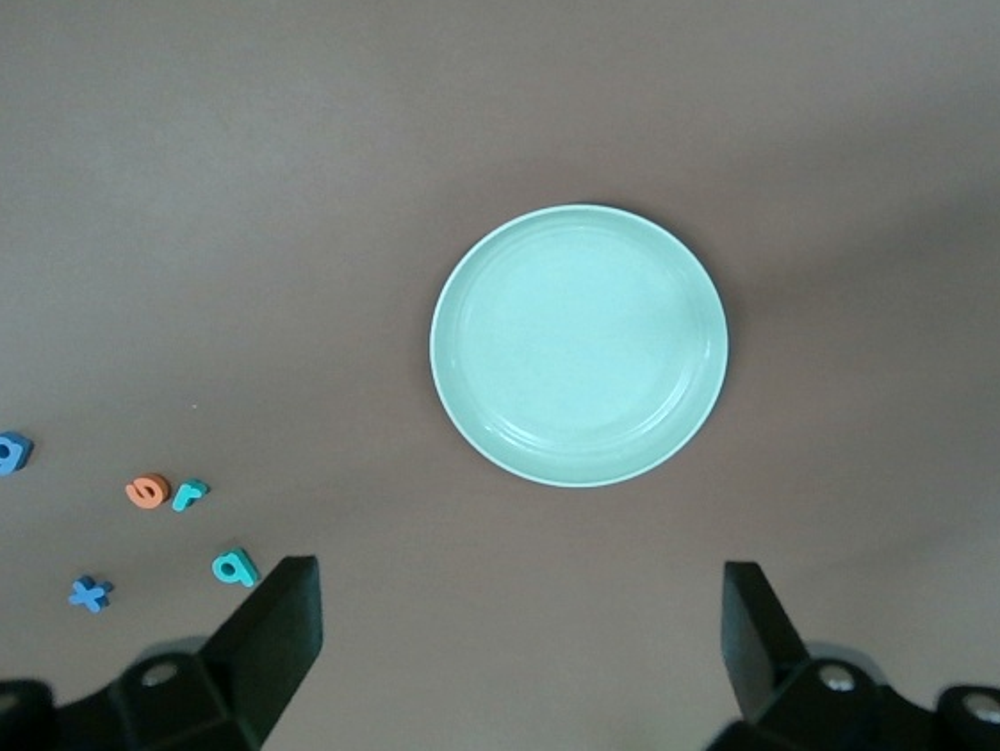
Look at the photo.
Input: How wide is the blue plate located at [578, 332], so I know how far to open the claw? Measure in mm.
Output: About 198mm.
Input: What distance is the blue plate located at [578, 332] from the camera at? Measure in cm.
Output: About 47.8cm.
